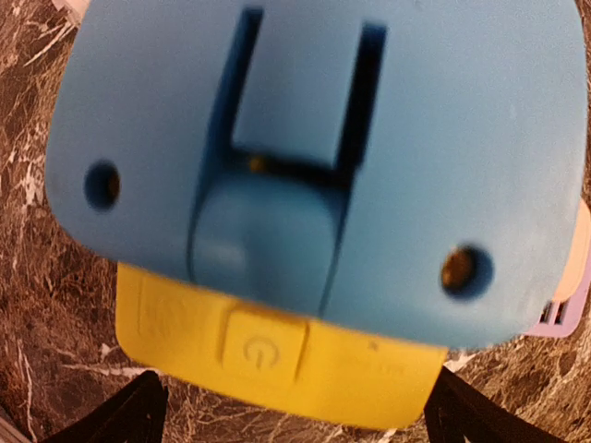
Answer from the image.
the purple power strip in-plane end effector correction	right: 11.1 cm, then up: 1.4 cm
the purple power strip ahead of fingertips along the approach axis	1.0 cm
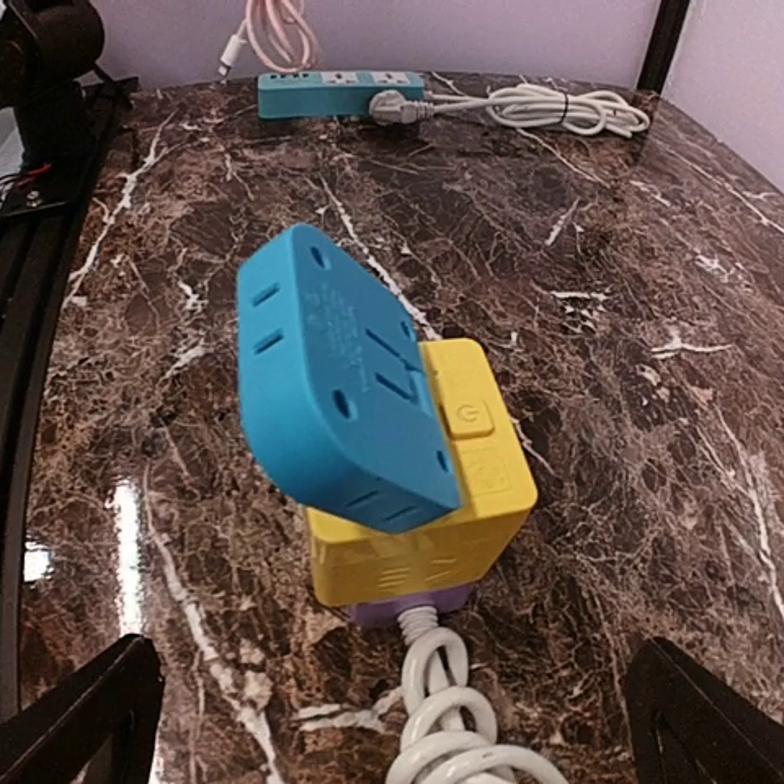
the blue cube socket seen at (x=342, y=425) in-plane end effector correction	left: 0.9 cm, then up: 4.2 cm
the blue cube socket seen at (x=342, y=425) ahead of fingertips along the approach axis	2.1 cm
